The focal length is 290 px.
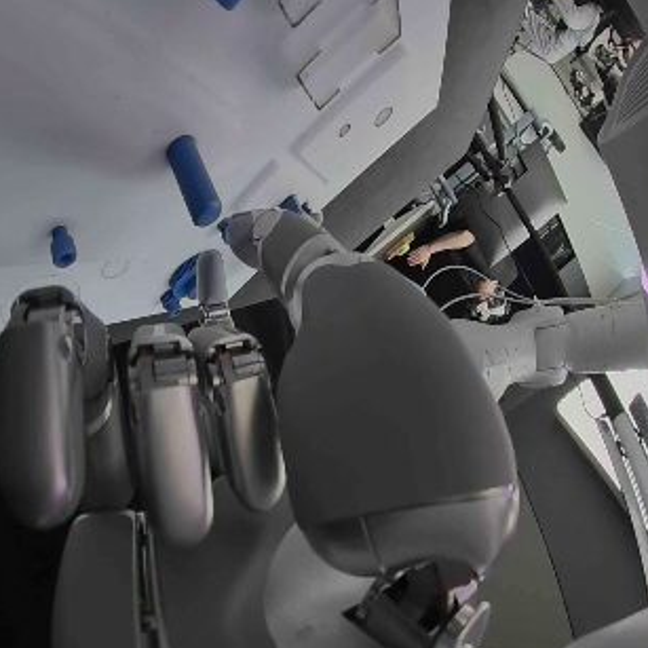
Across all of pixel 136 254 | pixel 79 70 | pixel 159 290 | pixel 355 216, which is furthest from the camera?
pixel 355 216

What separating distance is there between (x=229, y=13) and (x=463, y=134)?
23.53 inches

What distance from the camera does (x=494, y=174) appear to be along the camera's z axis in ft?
2.590

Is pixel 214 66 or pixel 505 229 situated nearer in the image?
pixel 214 66

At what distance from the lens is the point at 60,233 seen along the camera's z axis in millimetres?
99

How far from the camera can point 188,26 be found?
82 millimetres

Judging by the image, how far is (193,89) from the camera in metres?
0.105

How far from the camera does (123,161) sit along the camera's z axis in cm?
10.4

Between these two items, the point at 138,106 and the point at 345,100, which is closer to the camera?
the point at 138,106

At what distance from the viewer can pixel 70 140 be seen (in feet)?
0.244

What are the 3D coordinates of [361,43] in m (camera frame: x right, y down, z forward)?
(0.026, -0.129, 0.131)

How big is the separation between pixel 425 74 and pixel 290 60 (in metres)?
0.184

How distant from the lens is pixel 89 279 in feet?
0.548

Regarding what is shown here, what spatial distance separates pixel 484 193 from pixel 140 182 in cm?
180.1

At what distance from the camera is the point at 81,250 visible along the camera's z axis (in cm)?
12.7

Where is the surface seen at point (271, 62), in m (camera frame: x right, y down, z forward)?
(-0.027, -0.117, 0.128)

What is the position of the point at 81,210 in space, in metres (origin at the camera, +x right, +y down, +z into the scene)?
(-0.124, -0.045, 0.105)

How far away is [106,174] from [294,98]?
12.6 centimetres

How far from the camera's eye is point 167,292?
27.4cm

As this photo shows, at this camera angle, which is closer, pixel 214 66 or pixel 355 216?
pixel 214 66

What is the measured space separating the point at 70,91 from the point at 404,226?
2.031 m

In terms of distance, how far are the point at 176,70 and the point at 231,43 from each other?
0.099 feet

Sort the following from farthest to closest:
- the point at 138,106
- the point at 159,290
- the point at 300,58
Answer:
the point at 159,290, the point at 300,58, the point at 138,106
